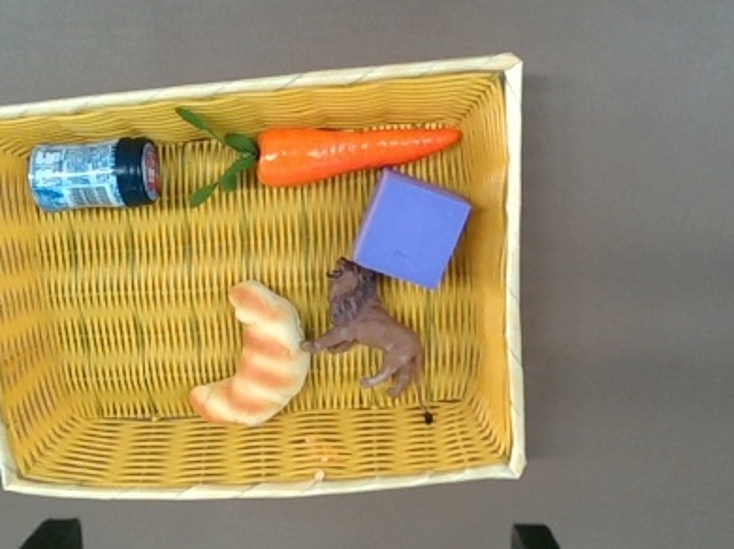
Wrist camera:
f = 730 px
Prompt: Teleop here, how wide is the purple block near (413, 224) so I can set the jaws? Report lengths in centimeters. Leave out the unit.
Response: 6.2

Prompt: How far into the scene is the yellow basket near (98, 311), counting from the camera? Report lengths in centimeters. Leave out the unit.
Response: 56.4

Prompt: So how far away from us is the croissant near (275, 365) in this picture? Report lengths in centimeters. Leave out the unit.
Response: 53.3

